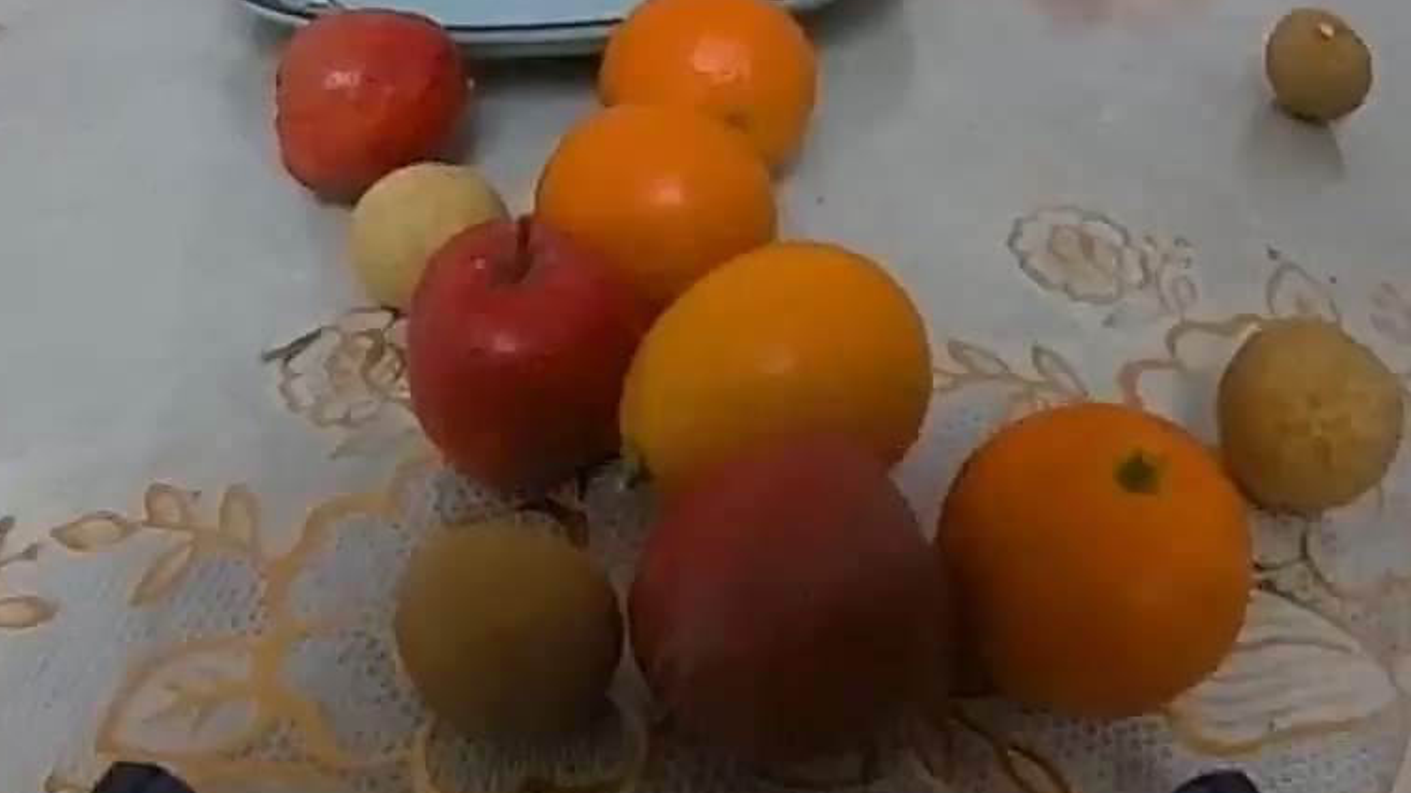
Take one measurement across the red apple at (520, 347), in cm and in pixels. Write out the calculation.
Physical size ~ 3.2 cm
Edges: (485, 485), (552, 228)
Size in pixels = sqrt((552 - 485)**2 + (485 - 228)**2) = 266 px
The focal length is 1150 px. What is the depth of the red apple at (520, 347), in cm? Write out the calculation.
Distance from the camera = focal length * physical size / size in pixels = 1150 * 3.2 / 266 = 13.8 cm
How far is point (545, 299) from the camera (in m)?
0.131
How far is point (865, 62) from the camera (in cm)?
22.6
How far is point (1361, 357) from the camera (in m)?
0.131
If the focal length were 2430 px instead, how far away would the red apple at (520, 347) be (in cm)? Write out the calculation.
Distance from the camera = focal length * physical size / size in pixels = 2430 * 3.2 / 266 = 29.2 cm
